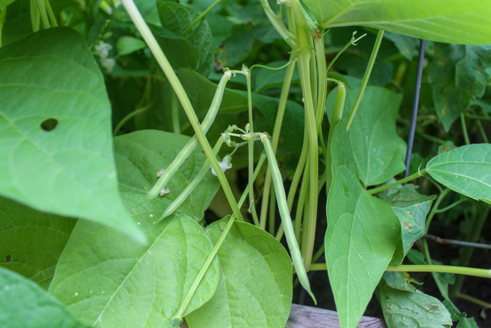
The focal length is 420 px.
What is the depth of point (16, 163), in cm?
19.6
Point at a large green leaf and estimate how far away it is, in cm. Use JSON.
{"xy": [157, 158], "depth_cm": 32.8}
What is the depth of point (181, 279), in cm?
26.9
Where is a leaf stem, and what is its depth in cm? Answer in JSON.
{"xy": [276, 137], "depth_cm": 32.4}
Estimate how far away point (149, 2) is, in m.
0.518
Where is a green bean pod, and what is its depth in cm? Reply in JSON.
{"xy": [285, 216], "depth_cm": 26.8}
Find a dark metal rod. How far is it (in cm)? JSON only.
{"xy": [415, 105], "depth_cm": 35.7}
